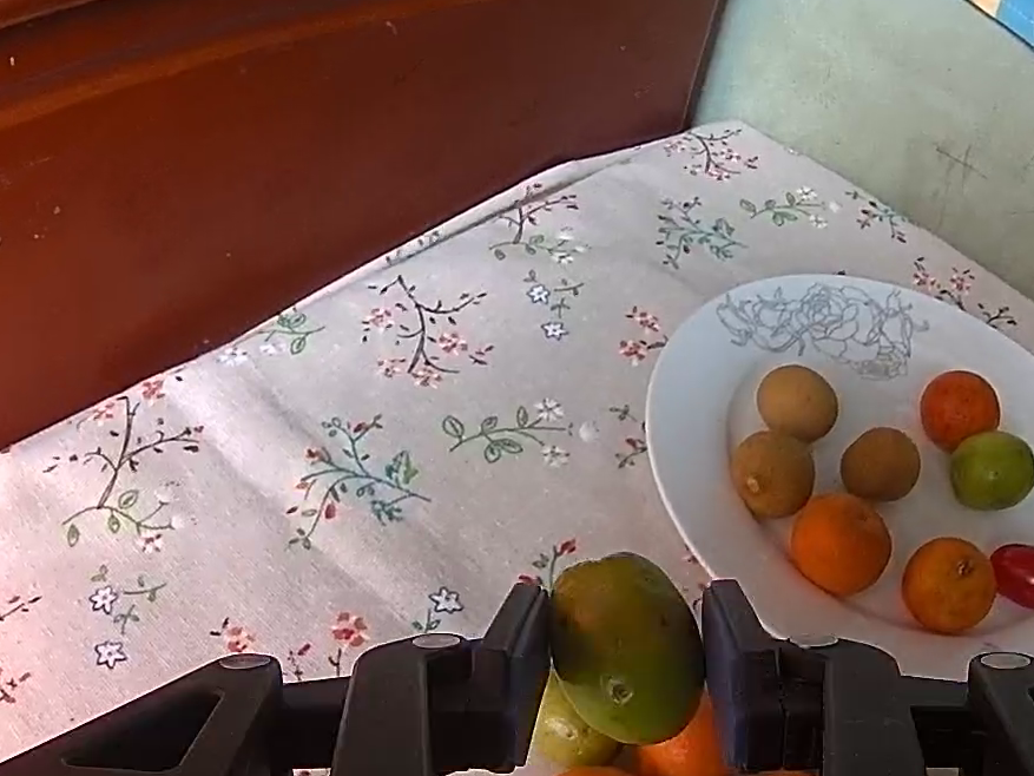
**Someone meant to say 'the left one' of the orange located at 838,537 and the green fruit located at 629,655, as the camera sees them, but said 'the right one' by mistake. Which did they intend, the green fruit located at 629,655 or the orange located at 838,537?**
The green fruit.

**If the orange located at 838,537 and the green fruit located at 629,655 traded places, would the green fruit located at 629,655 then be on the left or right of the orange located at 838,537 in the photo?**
Right.

